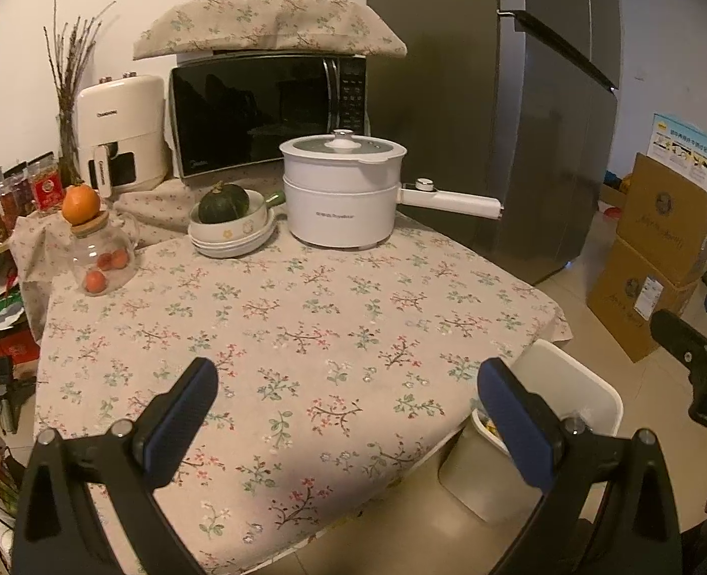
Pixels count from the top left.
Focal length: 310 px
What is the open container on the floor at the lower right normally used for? Holding rubbish
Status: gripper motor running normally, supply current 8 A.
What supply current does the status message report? The status message reports a supply current of 8 A.
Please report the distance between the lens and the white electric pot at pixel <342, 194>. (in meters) 0.486 metres
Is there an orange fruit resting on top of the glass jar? Yes, an orange fruit is resting on the jar's lid.
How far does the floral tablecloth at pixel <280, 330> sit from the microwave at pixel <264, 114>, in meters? 0.458 metres
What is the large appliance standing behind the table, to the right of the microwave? A refrigerator
